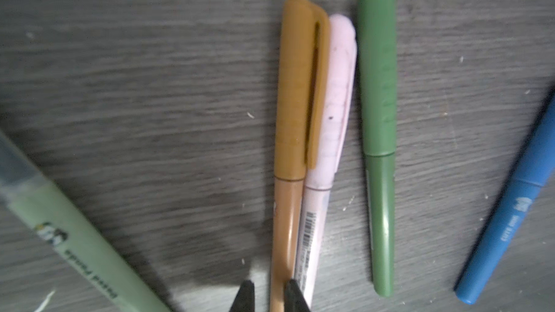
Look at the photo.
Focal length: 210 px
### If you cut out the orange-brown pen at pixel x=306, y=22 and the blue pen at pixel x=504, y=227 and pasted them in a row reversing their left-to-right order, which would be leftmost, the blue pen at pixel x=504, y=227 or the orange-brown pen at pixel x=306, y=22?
the blue pen

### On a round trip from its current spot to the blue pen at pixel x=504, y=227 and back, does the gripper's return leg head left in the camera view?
yes

